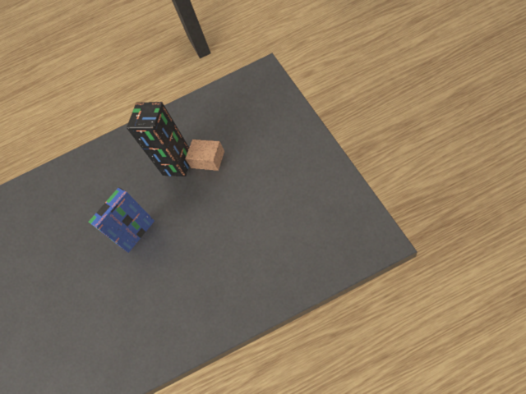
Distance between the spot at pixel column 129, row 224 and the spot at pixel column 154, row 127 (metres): 0.205
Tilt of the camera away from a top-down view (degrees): 31
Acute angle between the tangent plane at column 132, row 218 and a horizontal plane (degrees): 90
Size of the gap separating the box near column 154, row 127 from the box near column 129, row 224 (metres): 0.105
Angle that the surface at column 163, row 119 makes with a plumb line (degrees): 0
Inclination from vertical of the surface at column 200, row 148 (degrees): 90
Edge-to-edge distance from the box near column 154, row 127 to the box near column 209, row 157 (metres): 0.007
